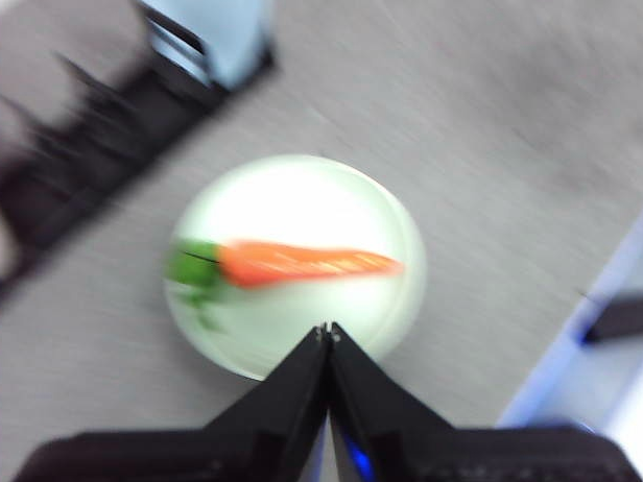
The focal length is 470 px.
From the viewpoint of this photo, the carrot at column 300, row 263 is 39 centimetres away.
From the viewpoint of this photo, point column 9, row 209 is 46 centimetres away.
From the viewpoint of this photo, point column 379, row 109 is 49 centimetres away.
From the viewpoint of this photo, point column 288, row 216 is 43 centimetres away.
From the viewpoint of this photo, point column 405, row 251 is 39 centimetres away.
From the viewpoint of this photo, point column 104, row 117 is 49 centimetres away.
